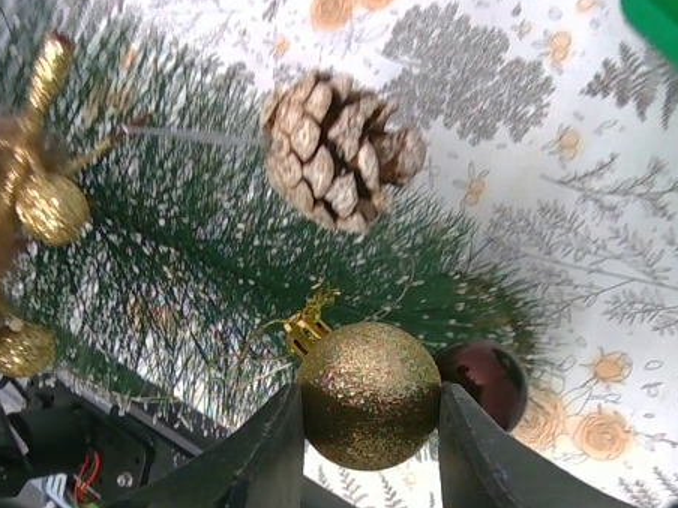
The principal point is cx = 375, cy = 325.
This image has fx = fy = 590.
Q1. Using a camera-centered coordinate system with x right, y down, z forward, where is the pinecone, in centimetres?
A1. (-1.0, -4.0, 13.9)

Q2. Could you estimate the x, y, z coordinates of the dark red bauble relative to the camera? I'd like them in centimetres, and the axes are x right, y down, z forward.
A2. (3.8, 1.5, 19.8)

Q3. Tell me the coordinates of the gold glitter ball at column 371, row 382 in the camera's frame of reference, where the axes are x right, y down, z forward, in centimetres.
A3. (-0.1, 1.4, 14.2)

